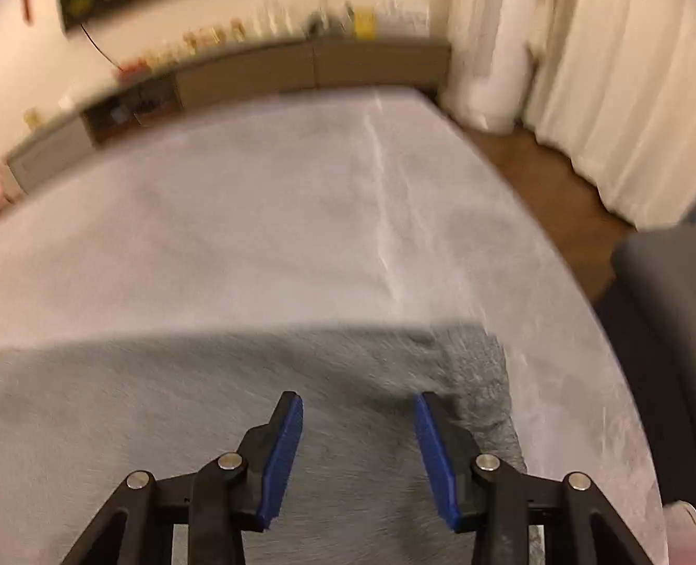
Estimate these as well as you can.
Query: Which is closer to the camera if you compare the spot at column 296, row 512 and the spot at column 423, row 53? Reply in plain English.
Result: Depth-wise, of the spot at column 296, row 512 and the spot at column 423, row 53, the nearer is the spot at column 296, row 512.
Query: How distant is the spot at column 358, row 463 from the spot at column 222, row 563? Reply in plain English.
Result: The distance separating the spot at column 222, row 563 and the spot at column 358, row 463 is roughly 10.5cm.
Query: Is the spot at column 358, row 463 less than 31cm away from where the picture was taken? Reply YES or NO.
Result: YES
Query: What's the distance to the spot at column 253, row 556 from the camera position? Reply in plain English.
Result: The camera sees the spot at column 253, row 556 at a depth of 10.6cm.
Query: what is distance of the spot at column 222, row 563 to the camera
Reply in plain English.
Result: Along the camera's viewing axis, the spot at column 222, row 563 is 4.1cm out.
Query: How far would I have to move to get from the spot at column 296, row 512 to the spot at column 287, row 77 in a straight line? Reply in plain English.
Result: The distance of the spot at column 296, row 512 from the spot at column 287, row 77 is about 135.7cm.
